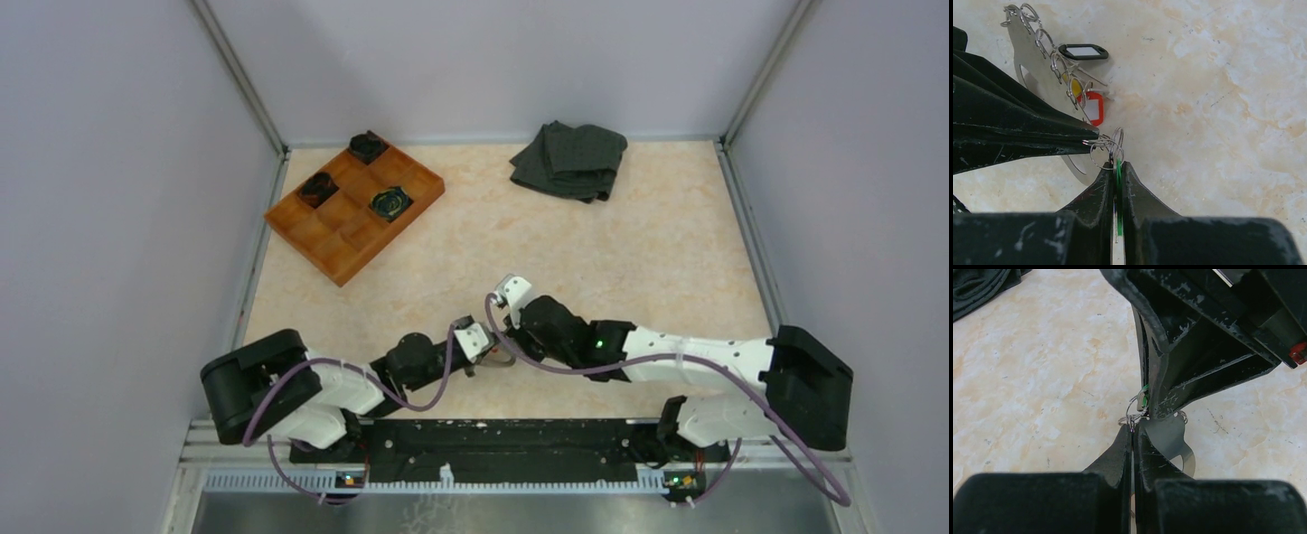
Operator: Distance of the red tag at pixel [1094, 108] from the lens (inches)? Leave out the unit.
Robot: 8.4
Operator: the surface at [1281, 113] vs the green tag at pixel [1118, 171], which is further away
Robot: surface at [1281, 113]
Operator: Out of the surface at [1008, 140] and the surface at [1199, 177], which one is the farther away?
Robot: surface at [1199, 177]
